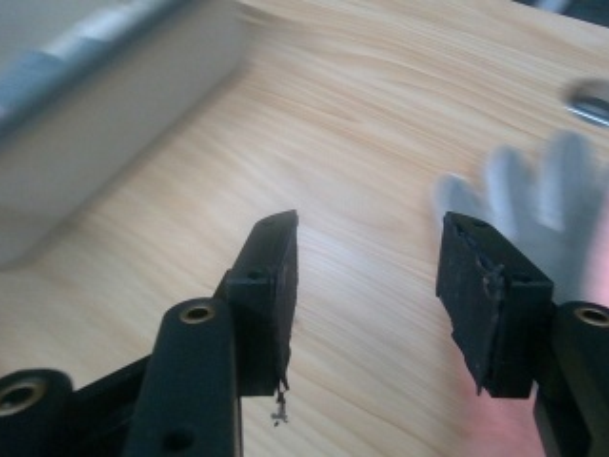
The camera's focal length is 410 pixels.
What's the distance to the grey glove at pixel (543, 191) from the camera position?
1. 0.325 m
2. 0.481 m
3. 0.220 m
3.
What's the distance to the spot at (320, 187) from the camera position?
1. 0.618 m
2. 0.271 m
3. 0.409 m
2.
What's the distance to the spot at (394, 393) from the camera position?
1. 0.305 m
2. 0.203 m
2.
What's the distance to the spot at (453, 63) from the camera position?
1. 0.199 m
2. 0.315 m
2.
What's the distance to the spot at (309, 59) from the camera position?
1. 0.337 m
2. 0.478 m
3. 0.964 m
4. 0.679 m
1.
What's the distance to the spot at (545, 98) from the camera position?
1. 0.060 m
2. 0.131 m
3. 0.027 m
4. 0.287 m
4.
